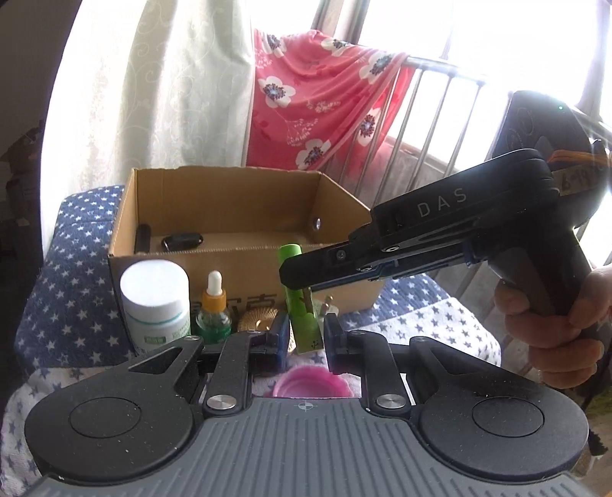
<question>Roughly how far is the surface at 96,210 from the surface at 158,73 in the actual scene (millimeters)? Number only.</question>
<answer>609</answer>
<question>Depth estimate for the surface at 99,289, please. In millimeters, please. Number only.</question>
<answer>282</answer>
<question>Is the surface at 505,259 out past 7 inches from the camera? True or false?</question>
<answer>False.</answer>
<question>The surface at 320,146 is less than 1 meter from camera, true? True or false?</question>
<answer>False.</answer>
